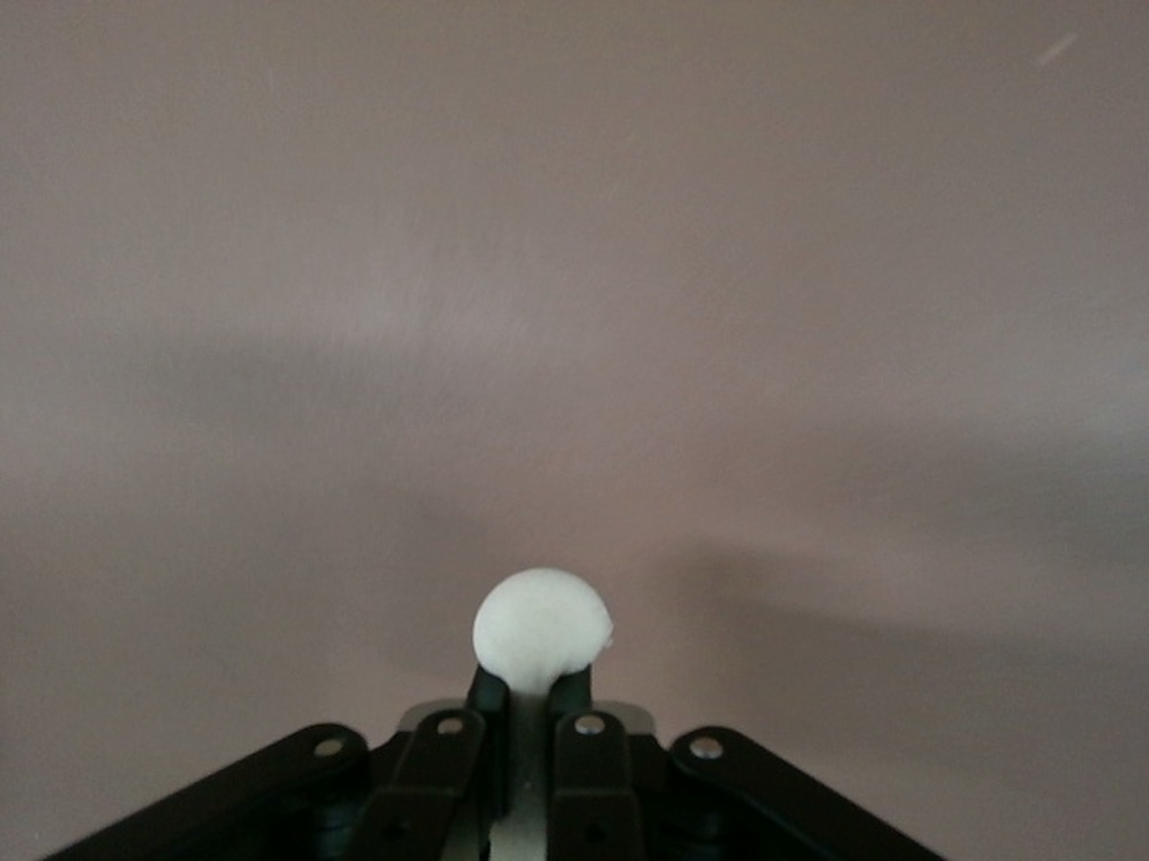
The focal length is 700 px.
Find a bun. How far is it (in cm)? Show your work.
Pixel: (541, 625)
Edges: (494, 674), (585, 584)
Size in the image = √((585 - 494)² + (674 - 584)²) = 128 px
True size ≈ 2.6 cm
Depth = focal length · true size / size in the image = 700 · 2.6 / 128 = 14.2 cm
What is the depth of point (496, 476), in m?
0.242
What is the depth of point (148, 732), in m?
0.283
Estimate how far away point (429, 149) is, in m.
0.239
